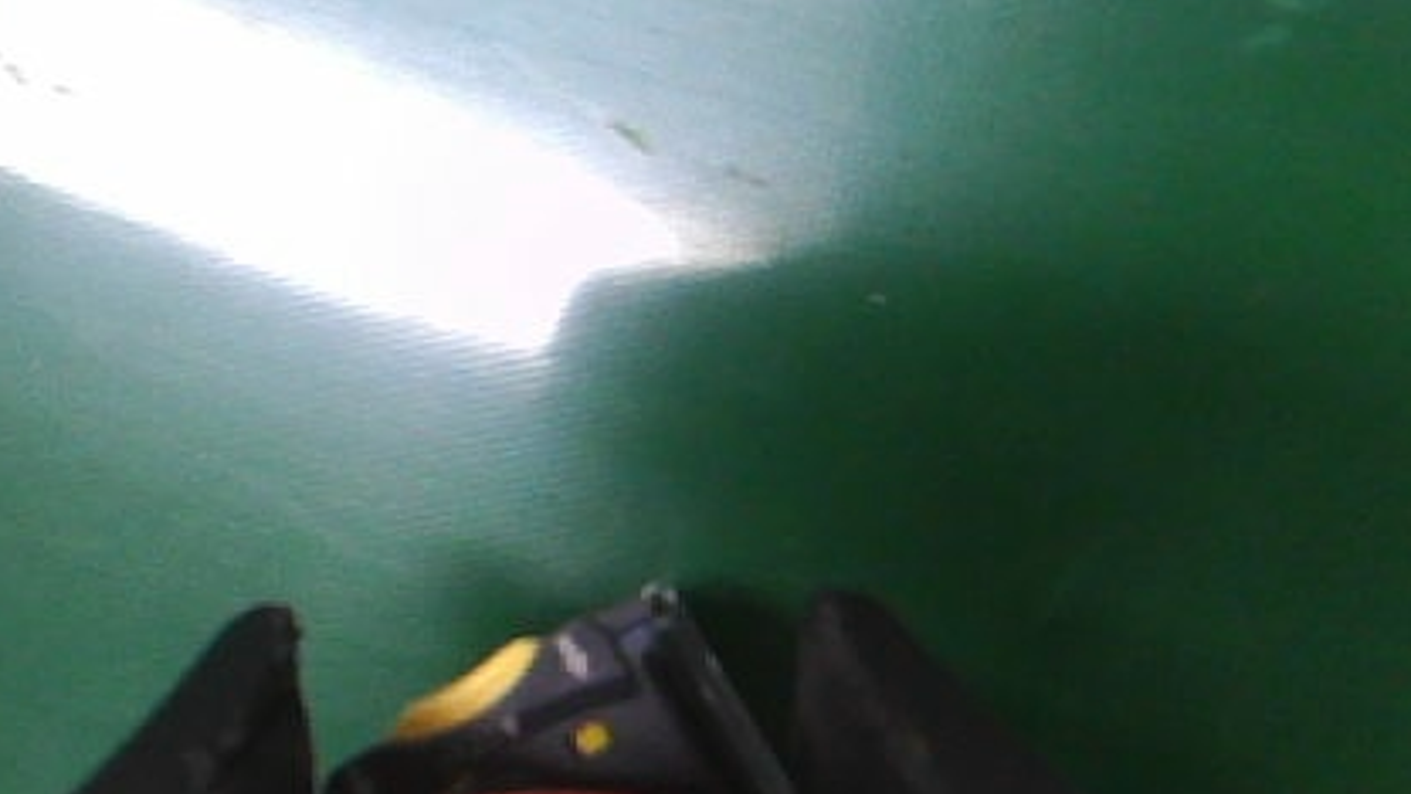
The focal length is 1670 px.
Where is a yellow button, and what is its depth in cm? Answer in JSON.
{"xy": [486, 683], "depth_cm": 11.3}
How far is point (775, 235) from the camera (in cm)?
16.0
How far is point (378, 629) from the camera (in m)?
0.164
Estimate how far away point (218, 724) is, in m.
0.094
